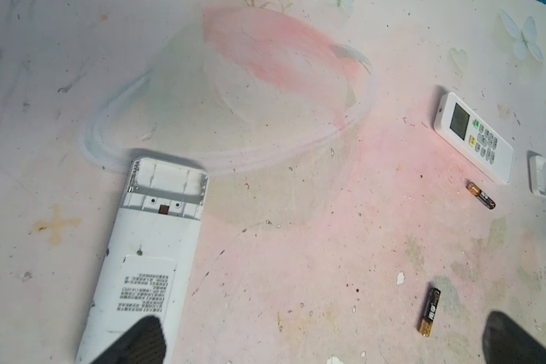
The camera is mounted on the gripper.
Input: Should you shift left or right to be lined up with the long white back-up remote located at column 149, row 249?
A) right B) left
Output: B
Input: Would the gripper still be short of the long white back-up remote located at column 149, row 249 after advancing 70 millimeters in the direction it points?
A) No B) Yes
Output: B
